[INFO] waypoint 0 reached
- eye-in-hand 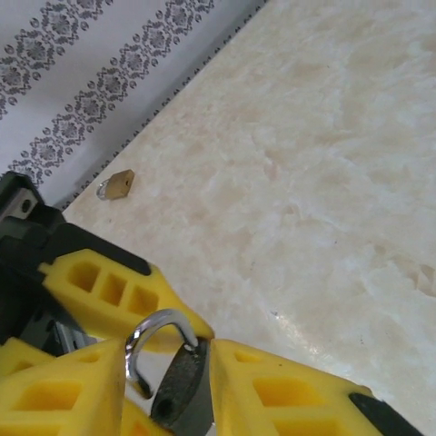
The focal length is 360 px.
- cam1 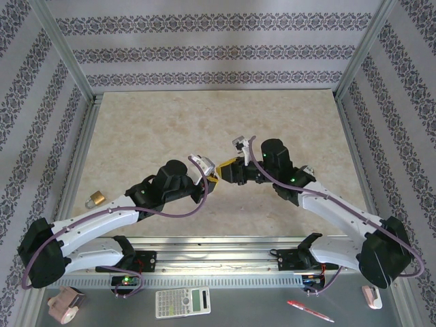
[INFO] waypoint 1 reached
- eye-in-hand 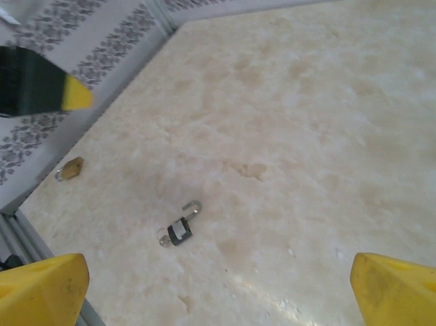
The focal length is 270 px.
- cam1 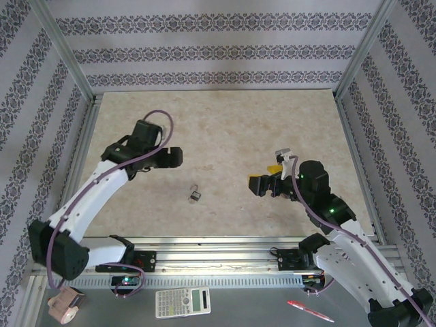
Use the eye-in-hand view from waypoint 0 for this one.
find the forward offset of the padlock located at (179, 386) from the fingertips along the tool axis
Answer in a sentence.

The forward offset of the padlock located at (179, 386) from the gripper's fingertips along the tool axis is 1.6 centimeters.

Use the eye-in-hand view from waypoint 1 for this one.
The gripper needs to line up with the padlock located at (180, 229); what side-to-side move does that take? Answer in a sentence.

For the fingers to line up with the padlock located at (180, 229), the hand should shift 5.1 centimeters to the left.

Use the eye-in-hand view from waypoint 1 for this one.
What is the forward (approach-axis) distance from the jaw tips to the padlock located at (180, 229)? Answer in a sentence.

Moving straight along its axis, the tool tip reaches the level of the padlock located at (180, 229) after 22.5 centimeters.

